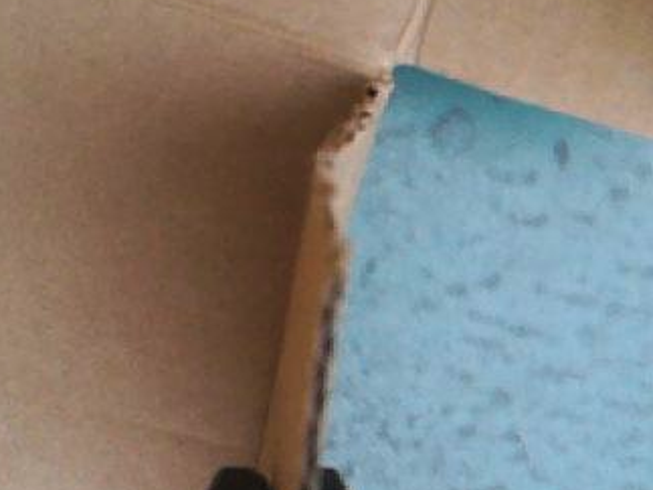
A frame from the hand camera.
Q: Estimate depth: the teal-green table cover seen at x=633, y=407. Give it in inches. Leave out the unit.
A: 8.6
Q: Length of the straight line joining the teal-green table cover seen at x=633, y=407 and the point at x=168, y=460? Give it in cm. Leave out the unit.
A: 10.0
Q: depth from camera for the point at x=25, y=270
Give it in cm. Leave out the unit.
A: 17.8
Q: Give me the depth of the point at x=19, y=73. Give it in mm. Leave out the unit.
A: 171
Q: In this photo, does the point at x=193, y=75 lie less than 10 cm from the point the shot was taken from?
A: no
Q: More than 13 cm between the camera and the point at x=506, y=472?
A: yes
